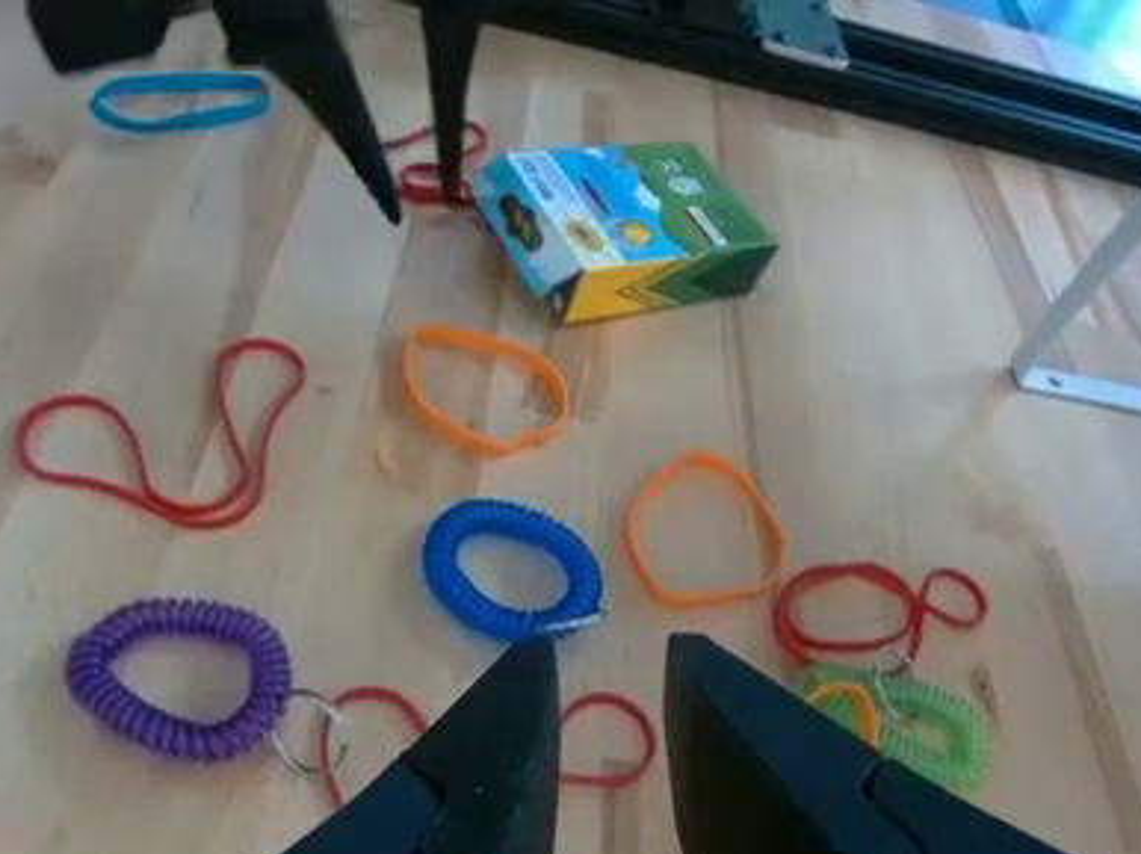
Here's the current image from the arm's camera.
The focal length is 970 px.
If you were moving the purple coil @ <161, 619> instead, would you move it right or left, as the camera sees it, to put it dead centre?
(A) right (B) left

A

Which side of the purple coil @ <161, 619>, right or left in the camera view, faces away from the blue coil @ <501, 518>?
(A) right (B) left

B

